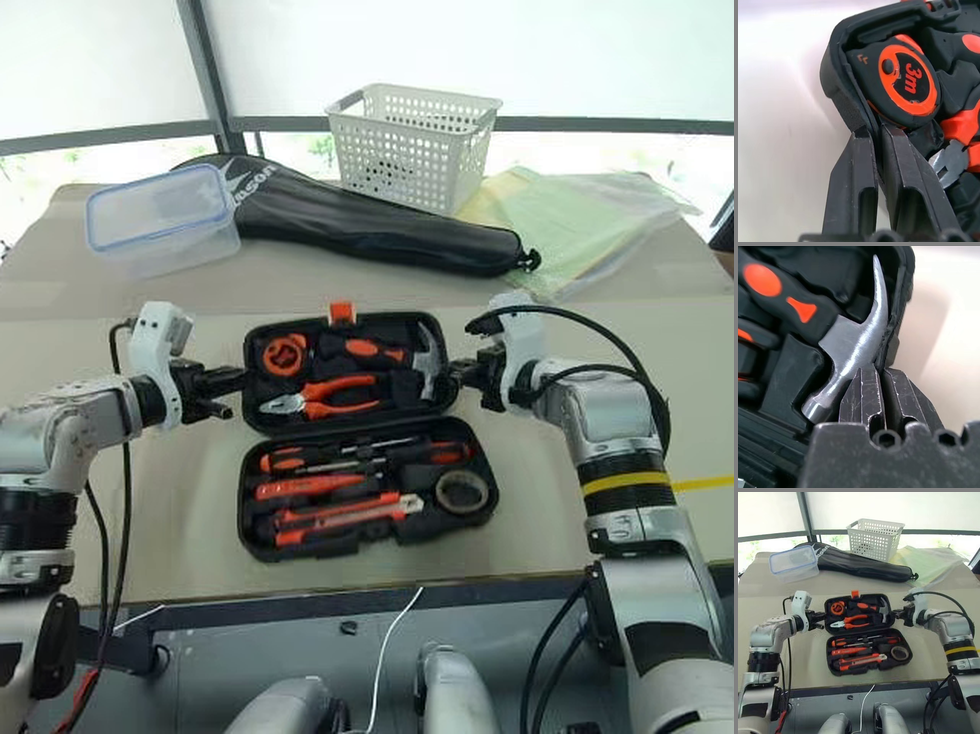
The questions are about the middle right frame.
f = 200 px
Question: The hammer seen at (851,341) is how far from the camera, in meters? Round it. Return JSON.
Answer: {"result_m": 0.10}

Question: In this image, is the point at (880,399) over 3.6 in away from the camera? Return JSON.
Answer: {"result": false}

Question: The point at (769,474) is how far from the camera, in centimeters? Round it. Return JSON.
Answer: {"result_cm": 9}

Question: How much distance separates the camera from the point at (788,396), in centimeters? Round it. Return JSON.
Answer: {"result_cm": 10}

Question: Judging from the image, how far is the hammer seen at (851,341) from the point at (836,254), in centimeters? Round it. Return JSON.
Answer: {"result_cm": 5}

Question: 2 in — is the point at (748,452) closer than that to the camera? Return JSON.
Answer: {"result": false}

